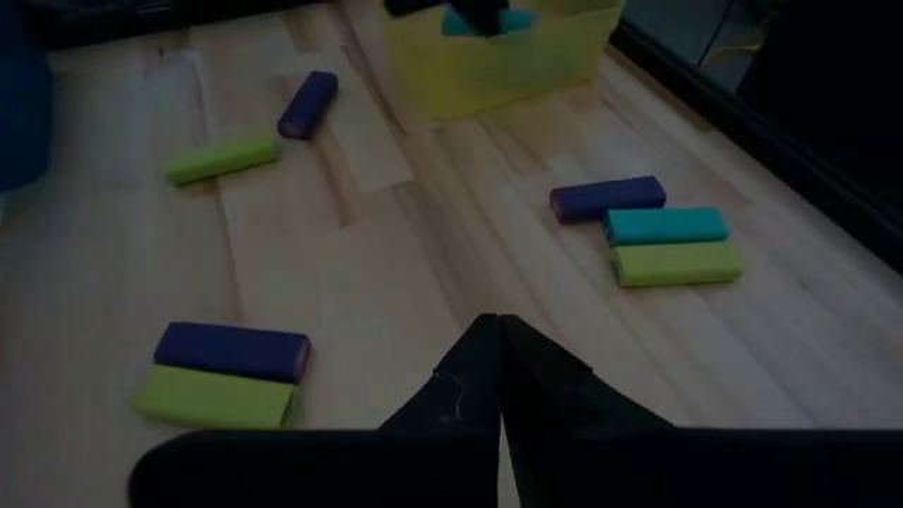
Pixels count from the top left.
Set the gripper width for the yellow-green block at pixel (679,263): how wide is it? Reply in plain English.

That'd be about 1.0 inches.

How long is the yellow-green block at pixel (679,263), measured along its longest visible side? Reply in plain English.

3.1 inches or so.

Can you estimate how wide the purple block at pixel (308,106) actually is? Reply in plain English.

Maybe 1.1 inches.

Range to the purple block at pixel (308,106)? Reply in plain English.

Close to 14.5 inches.

